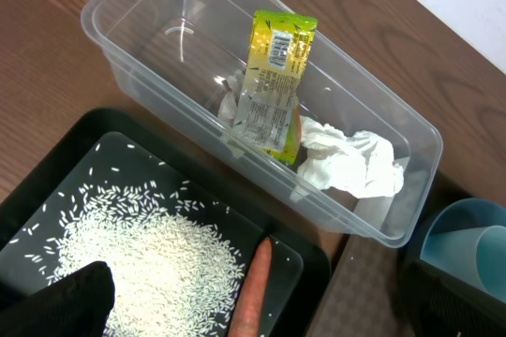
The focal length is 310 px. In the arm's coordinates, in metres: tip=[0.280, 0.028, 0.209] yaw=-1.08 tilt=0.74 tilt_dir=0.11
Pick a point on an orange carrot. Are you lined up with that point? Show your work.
Orange carrot: at (246, 308)
Spot straight below the gripper: (180, 249)
Gap right in the image ≈ 0.062 m
Gap up in the image ≈ -0.054 m
Image right, in the arm's axes = (cos(yaw), sin(yaw)) = (cos(-1.08), sin(-1.08)) = (0.471, -0.882)
Image up, in the arm's axes = (-sin(yaw), cos(yaw)) = (0.882, 0.471)
Move = gap right · image right + gap up · image up = 0.062 · (0.471, -0.882) + (-0.054) · (0.882, 0.471) = (-0.018, -0.080) m
Goal = tip + move = (0.280, 0.028) + (-0.018, -0.080) = (0.262, -0.052) m
Distance to move = √((-0.018)² + (-0.080)²) = 0.082 m
Lined up (within 0.02 m)? 0.082 ≥ 0.02, so no
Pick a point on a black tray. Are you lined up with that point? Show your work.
Black tray: at (107, 127)
Spot straight below the gripper: (180, 249)
Gap right in the image ≈ -0.075 m
Gap up in the image ≈ 0.112 m
Image right, in the arm's axes = (cos(yaw), sin(yaw)) = (cos(-1.08), sin(-1.08)) = (0.471, -0.882)
Image up, in the arm's axes = (-sin(yaw), cos(yaw)) = (0.882, 0.471)
Move = gap right · image right + gap up · image up = -0.075 · (0.471, -0.882) + 0.112 · (0.882, 0.471) = (0.063, 0.119) m
Goal = tip + move = (0.280, 0.028) + (0.063, 0.119) = (0.343, 0.147) m
Distance to move = √(0.063² + 0.119²) = 0.135 m
Lined up (within 0.02 m)? 0.135 ≥ 0.02, so no
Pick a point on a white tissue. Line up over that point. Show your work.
White tissue: at (349, 164)
Spot straight below the gripper: (180, 249)
Gap right in the image ≈ 0.155 m
Gap up in the image ≈ 0.085 m
Image right, in the arm's axes = (cos(yaw), sin(yaw)) = (cos(-1.08), sin(-1.08)) = (0.471, -0.882)
Image up, in the arm's axes = (-sin(yaw), cos(yaw)) = (0.882, 0.471)
Move = gap right · image right + gap up · image up = 0.155 · (0.471, -0.882) + 0.085 · (0.882, 0.471) = (0.148, -0.097) m
Goal = tip + move = (0.280, 0.028) + (0.148, -0.097) = (0.428, -0.069) m
Distance to move = √(0.148² + (-0.097)²) = 0.177 m
Lined up to begin with (within 0.02 m)? 0.177 ≥ 0.02, so no
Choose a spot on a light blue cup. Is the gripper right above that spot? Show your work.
Light blue cup: at (492, 272)
Spot straight below the gripper: (180, 249)
Gap right in the image ≈ 0.323 m
Gap up in the image ≈ -0.024 m
Image right, in the arm's axes = (cos(yaw), sin(yaw)) = (cos(-1.08), sin(-1.08)) = (0.471, -0.882)
Image up, in the arm's axes = (-sin(yaw), cos(yaw)) = (0.882, 0.471)
Move = gap right · image right + gap up · image up = 0.323 · (0.471, -0.882) + (-0.024) · (0.882, 0.471) = (0.131, -0.296) m
Goal = tip + move = (0.280, 0.028) + (0.131, -0.296) = (0.411, -0.268) m
Distance to move = √(0.131² + (-0.296)²) = 0.324 m
Lined up (within 0.02 m)? 0.324 ≥ 0.02, so no
